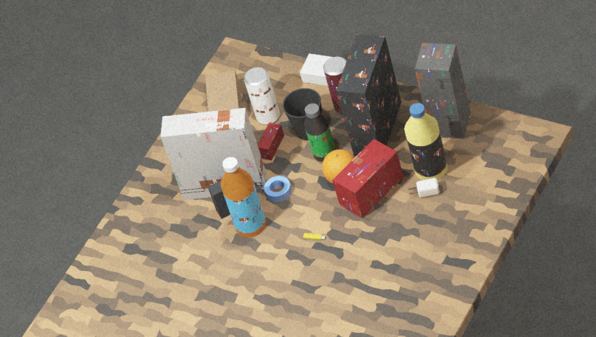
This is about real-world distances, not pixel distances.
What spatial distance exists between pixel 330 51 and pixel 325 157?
1.237 m

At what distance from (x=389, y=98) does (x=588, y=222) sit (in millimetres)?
847

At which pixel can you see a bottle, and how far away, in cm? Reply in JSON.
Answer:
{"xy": [318, 133], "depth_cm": 499.8}

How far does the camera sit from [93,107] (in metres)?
6.239

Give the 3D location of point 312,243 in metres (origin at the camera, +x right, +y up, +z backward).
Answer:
(0.030, -0.155, -4.929)

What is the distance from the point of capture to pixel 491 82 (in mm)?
6021

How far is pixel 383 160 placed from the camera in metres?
4.925

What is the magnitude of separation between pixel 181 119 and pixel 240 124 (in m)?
0.129

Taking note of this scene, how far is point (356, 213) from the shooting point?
494.9 cm

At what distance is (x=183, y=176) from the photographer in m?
5.016

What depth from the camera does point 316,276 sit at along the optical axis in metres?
4.872

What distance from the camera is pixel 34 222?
6019 mm

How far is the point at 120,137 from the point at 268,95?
1.119 metres

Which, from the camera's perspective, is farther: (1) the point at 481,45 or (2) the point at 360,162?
(1) the point at 481,45

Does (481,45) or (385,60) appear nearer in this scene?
(385,60)

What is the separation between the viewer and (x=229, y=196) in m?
4.880

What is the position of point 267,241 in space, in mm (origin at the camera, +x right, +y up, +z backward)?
(-63, -150, -4958)
